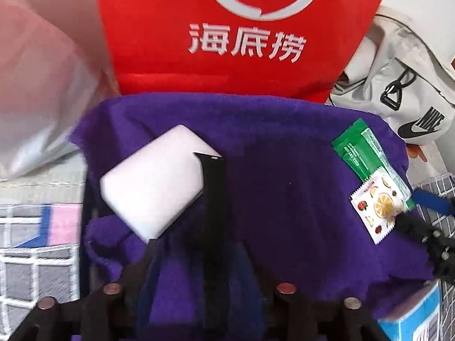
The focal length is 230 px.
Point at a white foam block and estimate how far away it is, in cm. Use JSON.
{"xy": [154, 185], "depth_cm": 14.2}
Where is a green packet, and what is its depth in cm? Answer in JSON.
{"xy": [357, 145], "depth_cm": 21.1}
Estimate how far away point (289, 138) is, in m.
0.22
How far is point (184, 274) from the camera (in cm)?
15.7
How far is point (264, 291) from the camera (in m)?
0.08
